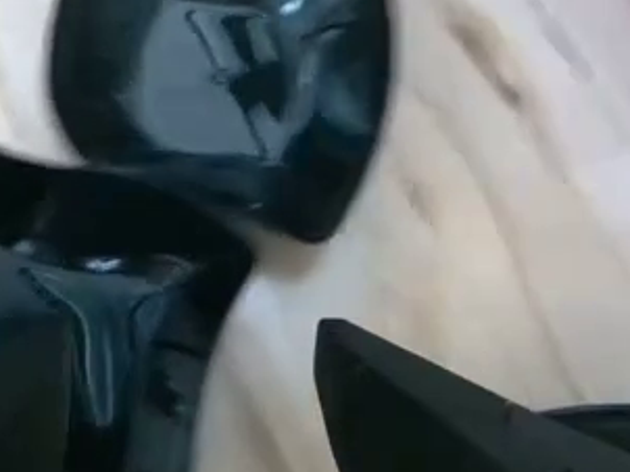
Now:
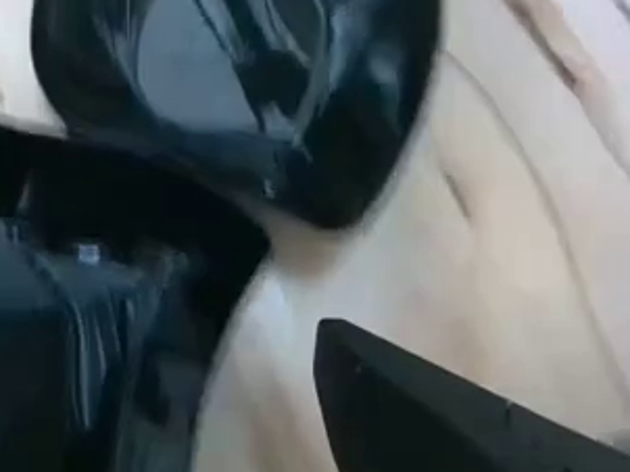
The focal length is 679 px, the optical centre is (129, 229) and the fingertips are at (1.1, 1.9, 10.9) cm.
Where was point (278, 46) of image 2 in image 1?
[261, 78]
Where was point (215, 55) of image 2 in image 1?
[205, 88]
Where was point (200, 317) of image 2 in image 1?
[200, 319]
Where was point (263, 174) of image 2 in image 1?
[250, 193]
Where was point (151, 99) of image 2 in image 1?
[152, 130]
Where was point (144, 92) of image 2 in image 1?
[147, 125]
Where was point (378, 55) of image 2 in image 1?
[346, 88]
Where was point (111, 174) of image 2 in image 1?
[118, 200]
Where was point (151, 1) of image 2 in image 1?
[145, 44]
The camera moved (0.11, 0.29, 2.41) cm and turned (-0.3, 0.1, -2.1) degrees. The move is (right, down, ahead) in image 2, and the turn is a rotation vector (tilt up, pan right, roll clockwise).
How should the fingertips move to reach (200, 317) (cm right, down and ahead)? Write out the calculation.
Match in image 1: (200, 319)
Lens distortion: small
With the camera's turn undone = (200, 319) rotated by (0.3, -0.1, 2.1) degrees = (195, 318)
Disparity in x = 195 - 200 = -5 px, too small to triangulate
Depth ≈ 13.0 cm
Right of the camera = (x - centre x) · depth / focal length = (200 - 129) · 13.0 / 679 = 1.4 cm
Down from the camera = (y - centre y) · depth / focal length = (317 - 229) · 13.0 / 679 = 1.7 cm
Offset = (right, down, depth) - fingertips = (1.4, 1.7, 13.0) - (1.1, 1.9, 10.9) = (0.3, -0.2, 2.1) cm
Between the fingers? no
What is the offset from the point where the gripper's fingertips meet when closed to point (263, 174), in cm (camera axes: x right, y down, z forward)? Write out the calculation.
Match in image 1: (250, 193)
Lens distortion: small
With the camera's turn undone = (250, 193) rotated by (0.3, -0.1, 2.1) degrees = (250, 194)
Disparity in y = 194 - 174 = 20 px
Pixels from centre = 194 - 229 = -35 px
Depth = (focal length · move down - pixels from centre · move ahead) / disparity = (679 · 0.29 - (-35) · 2.41) / 20 = (196.91 - (-84.35)) / 20 = 281.26 / 20 = 14.1 cm
Right of the camera = (x - centre x) · depth / focal length = (263 - 129) · 14.1 / 679 = 2.8 cm
Down from the camera = (y - centre y) · depth / focal length = (174 - 229) · 14.1 / 679 = -1.1 cm
Offset = (right, down, depth) - fingertips = (2.8, -1.1, 14.1) - (1.1, 1.9, 10.9) = (1.7, -3.0, 3.2) cm
Between the fingers? no
